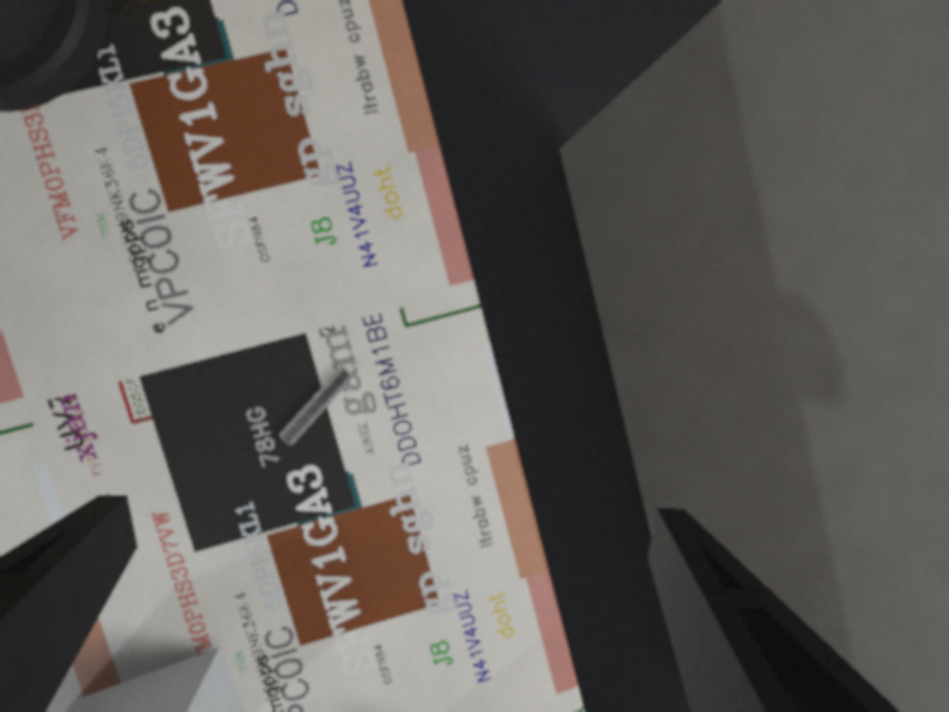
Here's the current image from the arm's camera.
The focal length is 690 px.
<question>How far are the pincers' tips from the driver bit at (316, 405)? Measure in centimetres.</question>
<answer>20</answer>
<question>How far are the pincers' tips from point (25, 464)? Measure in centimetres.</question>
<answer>26</answer>
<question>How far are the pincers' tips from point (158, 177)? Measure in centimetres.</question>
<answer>25</answer>
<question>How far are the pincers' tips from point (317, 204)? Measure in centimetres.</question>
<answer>22</answer>
